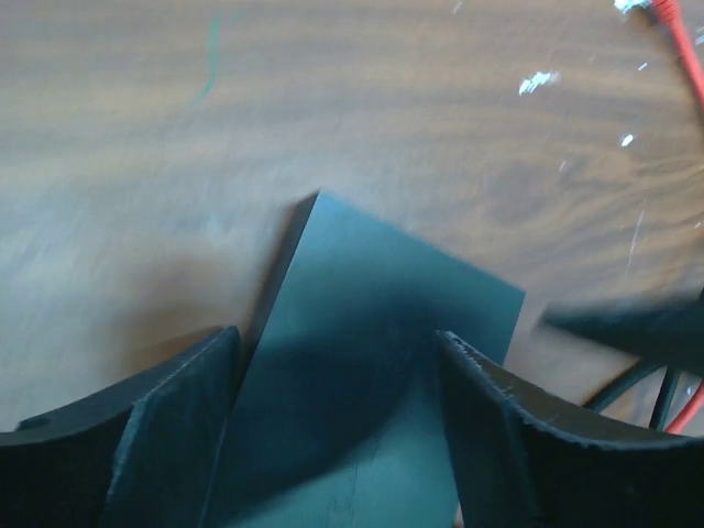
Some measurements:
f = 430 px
Prompt: Point x=40, y=373 or point x=549, y=39, which one's closer?
Response: point x=40, y=373

Prompt: What is the depth value of point x=559, y=255?
Response: 22.3 cm

Prompt: Point x=128, y=436 and point x=549, y=39: distance?
Response: 25.0 cm

Prompt: What is the distance between point x=496, y=241 and point x=559, y=255, measured point to point?
Response: 4.2 cm

